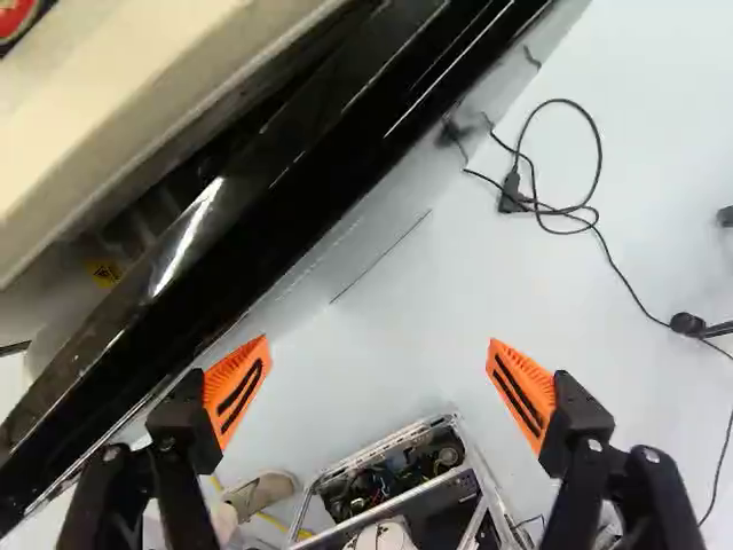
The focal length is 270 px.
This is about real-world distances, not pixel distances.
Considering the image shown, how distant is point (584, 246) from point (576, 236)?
0.043 metres

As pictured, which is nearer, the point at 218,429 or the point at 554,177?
the point at 218,429

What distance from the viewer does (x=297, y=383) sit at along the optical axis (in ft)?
3.064

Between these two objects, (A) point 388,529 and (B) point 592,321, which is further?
(B) point 592,321

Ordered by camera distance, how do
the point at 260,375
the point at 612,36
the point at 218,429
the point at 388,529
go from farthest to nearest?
the point at 612,36 > the point at 388,529 > the point at 260,375 > the point at 218,429

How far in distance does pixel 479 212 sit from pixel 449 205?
98mm

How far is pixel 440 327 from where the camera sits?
0.913 metres

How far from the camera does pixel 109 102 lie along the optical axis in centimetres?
9.8

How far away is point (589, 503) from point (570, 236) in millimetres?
989

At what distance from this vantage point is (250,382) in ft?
0.507

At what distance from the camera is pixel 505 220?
2.875 feet

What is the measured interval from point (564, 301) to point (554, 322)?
7.3 centimetres

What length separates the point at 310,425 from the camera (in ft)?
3.154

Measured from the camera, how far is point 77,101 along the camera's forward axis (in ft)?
0.325

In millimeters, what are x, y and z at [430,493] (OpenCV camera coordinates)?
(123, 475, 626)

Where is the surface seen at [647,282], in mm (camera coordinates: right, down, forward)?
(879, -16, 871)

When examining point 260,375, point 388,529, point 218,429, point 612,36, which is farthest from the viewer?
point 612,36

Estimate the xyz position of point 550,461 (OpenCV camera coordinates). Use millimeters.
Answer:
(74, 75, 116)

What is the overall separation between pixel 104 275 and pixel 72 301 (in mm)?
51

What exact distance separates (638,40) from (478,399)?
1.244 m

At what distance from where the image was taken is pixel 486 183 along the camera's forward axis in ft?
2.848

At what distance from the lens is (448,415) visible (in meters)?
0.868

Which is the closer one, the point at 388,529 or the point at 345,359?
the point at 388,529
